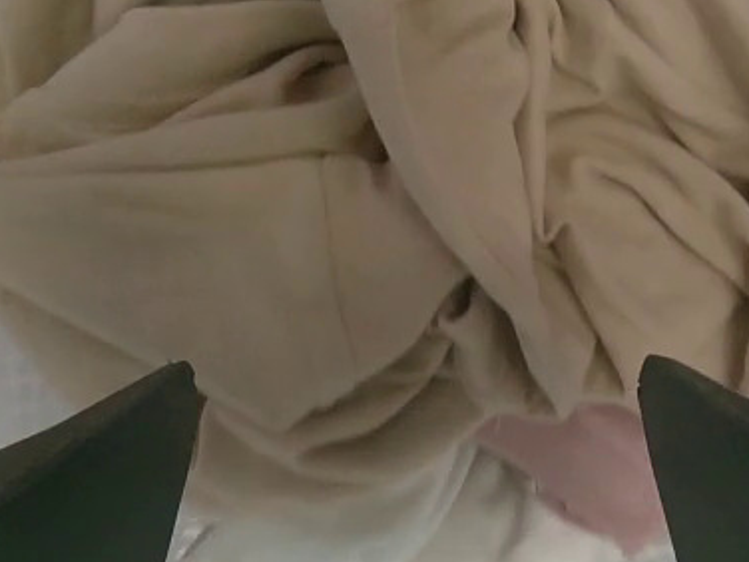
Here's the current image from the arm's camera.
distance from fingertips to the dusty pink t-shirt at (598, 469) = 108 mm
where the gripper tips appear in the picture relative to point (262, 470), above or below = above
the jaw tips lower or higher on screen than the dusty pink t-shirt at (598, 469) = higher
